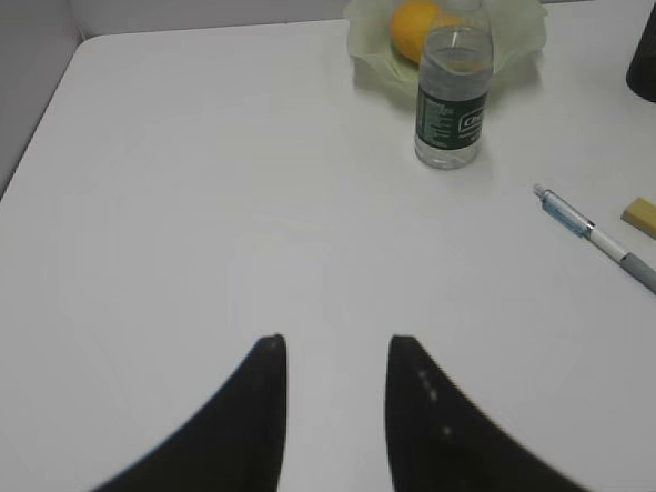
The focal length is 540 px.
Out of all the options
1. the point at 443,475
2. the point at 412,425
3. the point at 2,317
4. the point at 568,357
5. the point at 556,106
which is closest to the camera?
the point at 443,475

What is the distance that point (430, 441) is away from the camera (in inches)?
3.15

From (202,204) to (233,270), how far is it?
0.273ft

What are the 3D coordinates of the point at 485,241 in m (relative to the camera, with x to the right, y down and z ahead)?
(0.128, -0.004, 0.445)

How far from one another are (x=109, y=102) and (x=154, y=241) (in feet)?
0.732

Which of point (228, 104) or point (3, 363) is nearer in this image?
point (3, 363)

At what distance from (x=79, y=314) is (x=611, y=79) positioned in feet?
1.825

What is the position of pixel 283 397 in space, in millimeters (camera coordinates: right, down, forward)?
(-9, 30, 111)

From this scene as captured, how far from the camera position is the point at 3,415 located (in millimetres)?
372

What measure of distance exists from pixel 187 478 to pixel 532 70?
2.011 feet

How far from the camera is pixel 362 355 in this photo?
1.267ft

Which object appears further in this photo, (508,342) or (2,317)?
(2,317)

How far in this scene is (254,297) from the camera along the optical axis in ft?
1.387

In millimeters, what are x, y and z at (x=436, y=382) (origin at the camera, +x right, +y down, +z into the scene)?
(19, 24, 96)

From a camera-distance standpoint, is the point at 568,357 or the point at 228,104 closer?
the point at 568,357

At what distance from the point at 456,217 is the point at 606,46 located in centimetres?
31.9

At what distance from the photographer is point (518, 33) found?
1.884 feet

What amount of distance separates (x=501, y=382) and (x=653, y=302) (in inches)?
5.27

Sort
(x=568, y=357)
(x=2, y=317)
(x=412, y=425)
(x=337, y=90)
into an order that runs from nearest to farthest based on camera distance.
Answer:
(x=412, y=425)
(x=568, y=357)
(x=2, y=317)
(x=337, y=90)

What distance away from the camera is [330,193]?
489 millimetres

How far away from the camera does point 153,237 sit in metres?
0.468

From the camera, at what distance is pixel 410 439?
0.094 meters

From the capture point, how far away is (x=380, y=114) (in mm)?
558
